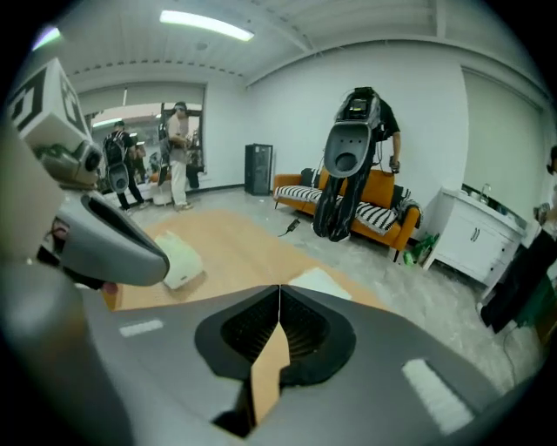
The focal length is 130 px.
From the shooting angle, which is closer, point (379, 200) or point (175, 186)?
point (379, 200)

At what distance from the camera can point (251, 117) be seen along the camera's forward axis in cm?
250.9

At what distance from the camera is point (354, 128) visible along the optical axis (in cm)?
72.7

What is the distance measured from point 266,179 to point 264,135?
0.971 meters

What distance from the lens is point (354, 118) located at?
2.364ft

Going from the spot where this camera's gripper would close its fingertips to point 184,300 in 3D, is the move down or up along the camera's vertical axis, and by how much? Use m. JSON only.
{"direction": "down", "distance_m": 0.104}

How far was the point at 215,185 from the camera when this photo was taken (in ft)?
9.360

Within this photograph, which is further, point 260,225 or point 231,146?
point 231,146

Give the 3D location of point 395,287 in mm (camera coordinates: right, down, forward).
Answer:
(855, 472, 739)

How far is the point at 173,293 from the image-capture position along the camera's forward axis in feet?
0.717

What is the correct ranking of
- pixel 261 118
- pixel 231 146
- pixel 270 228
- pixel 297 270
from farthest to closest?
pixel 231 146 > pixel 261 118 > pixel 270 228 > pixel 297 270

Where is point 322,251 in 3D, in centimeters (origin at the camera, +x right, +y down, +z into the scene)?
(37.2, 24.7, 112.9)

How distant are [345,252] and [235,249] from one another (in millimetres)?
1057

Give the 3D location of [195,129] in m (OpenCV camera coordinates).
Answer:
(-1.872, -2.073, 2.241)

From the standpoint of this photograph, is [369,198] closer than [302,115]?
Yes

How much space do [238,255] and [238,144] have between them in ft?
10.627

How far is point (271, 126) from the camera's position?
225.4 cm

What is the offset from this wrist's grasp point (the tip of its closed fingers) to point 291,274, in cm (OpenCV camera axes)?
(3.3, 7.1, 20.0)

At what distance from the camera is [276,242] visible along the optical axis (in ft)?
1.393

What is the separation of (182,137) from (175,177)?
52.3 centimetres

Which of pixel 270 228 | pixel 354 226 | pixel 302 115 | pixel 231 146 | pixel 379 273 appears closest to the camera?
pixel 379 273

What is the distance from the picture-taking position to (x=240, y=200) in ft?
7.441

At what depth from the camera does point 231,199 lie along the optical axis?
7.691ft

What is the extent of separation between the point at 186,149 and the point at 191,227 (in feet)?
5.154

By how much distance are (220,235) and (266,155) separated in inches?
92.54

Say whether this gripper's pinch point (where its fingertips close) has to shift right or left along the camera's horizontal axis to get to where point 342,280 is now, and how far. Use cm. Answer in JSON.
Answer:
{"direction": "right", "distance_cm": 16.2}

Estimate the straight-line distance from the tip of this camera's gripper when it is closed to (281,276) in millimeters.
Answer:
207
